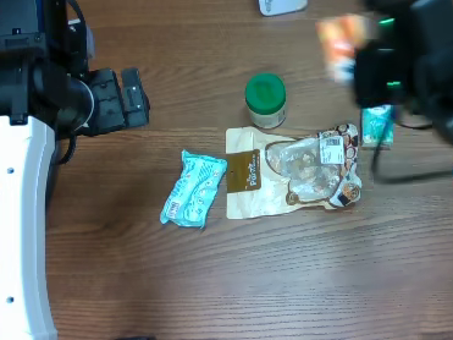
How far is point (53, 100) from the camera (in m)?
0.454
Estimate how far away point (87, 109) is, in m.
0.571
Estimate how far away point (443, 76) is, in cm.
47.3
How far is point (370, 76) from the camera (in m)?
0.590
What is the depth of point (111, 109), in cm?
60.9
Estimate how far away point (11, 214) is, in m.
0.402
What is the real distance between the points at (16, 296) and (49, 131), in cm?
13.2
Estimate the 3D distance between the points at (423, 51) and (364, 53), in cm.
10.8
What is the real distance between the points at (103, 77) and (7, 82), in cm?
18.9
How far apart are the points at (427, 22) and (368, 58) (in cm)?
13.2
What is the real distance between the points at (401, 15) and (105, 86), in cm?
33.1
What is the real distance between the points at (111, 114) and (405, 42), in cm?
32.6
